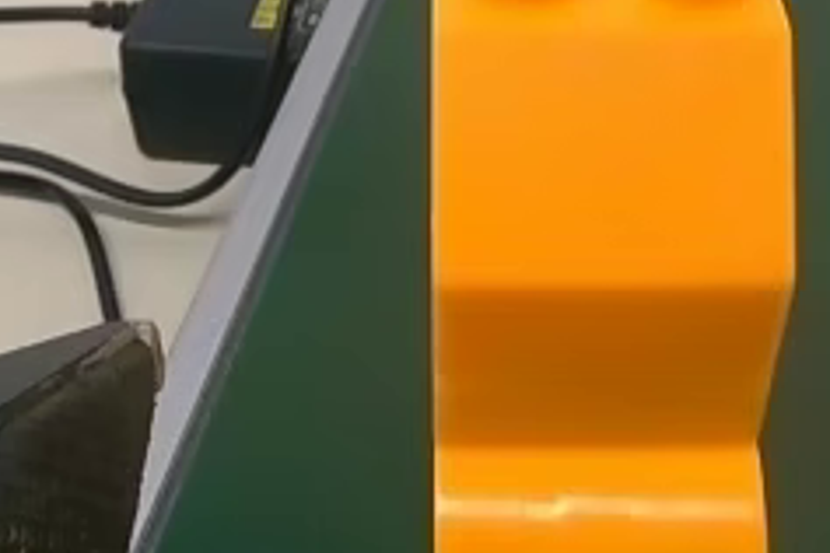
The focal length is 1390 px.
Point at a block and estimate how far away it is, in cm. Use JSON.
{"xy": [597, 313], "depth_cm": 10.8}
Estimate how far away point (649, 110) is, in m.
0.11
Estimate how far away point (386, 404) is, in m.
0.16
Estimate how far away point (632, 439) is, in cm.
11.8
